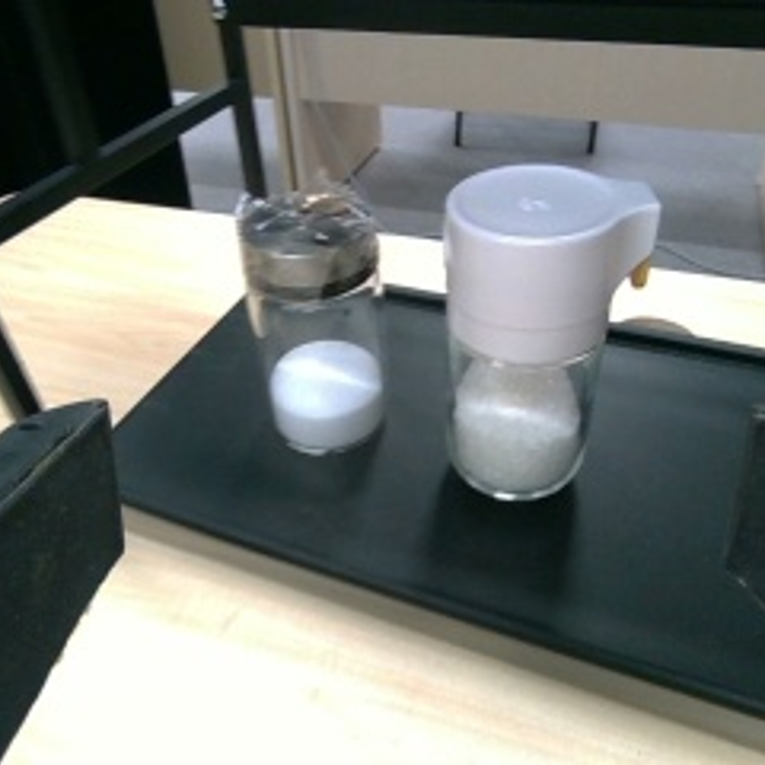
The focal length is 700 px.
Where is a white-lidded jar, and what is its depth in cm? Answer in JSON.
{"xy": [553, 227], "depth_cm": 21.9}
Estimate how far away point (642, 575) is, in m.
0.270
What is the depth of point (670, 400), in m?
0.342
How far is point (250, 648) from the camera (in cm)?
26.7
